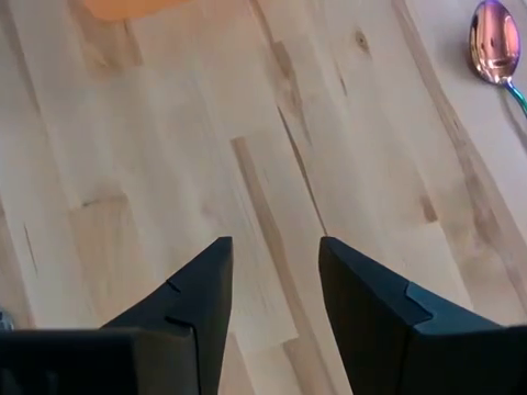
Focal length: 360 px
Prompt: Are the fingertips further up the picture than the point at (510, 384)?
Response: yes

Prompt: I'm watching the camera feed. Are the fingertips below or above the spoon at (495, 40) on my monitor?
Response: below

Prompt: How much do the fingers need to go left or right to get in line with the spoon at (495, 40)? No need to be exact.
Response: right: 18 cm

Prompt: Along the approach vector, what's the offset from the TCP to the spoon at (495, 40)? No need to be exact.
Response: 20 cm

